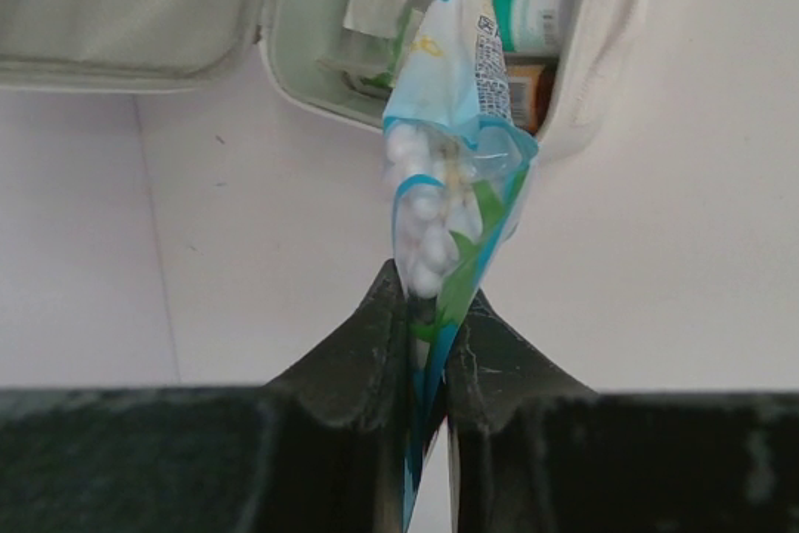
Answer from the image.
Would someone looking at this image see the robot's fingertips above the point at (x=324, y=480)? yes
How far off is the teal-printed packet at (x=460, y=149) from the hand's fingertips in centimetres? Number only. 3.1
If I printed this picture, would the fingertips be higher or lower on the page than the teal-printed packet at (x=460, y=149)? lower
